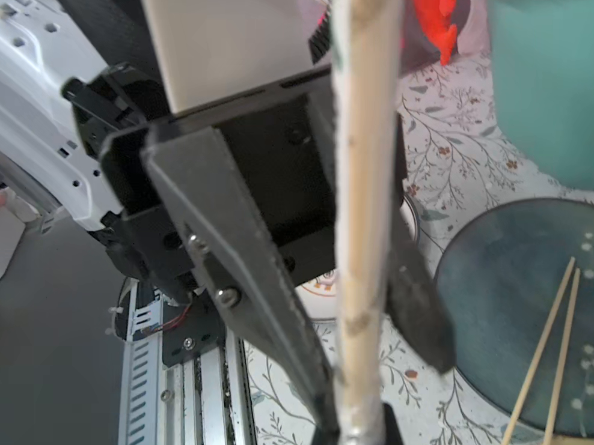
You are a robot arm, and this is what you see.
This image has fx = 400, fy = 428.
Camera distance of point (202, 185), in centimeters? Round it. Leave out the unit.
12

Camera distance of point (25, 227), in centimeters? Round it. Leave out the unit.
77

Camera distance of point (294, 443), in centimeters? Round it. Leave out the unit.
38

